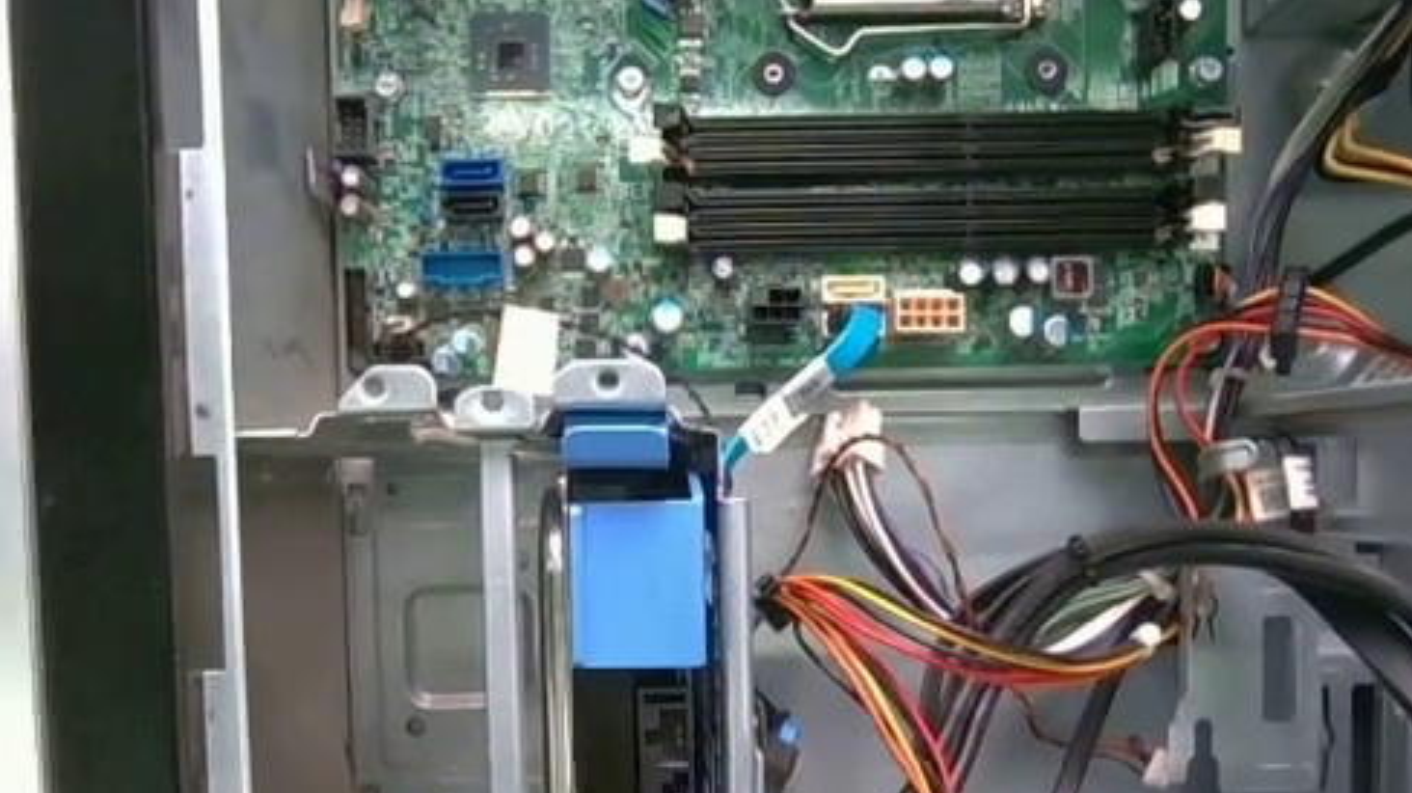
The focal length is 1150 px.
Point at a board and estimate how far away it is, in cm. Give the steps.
Pixel: (432, 82)
Endpoints: (339, 107), (1222, 107)
Apparent size = 1222 - 339 = 883 px
Physical size ≈ 24.4 cm
Distance from the camera = focal length × physical size / apparent size = 1150 × 24.4 / 883 = 31.8 cm
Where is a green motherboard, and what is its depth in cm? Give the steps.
Pixel: (684, 94)
Endpoints: (337, 107), (1222, 107)
Apparent size = 1222 - 337 = 885 px
Physical size ≈ 24.5 cm
Distance from the camera = focal length × physical size / apparent size = 1150 × 24.5 / 885 = 31.8 cm
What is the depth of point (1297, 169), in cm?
30.7
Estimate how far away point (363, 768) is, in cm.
33.9
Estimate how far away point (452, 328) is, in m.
0.319
